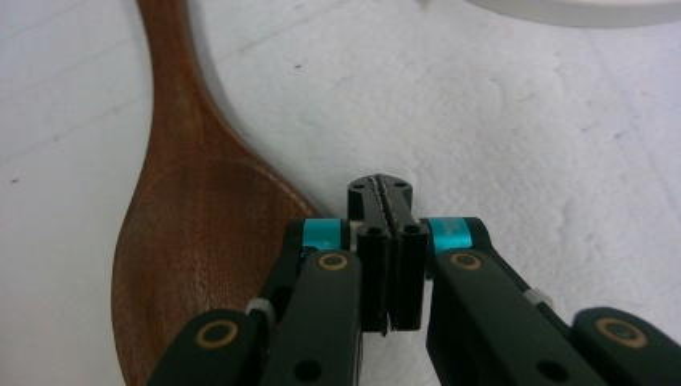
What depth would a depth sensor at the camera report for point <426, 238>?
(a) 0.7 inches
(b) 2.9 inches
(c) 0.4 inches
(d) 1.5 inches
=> b
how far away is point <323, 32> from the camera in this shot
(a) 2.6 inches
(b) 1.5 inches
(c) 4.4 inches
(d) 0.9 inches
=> c
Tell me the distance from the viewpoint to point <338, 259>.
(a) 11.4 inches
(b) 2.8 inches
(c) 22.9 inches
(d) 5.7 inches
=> b
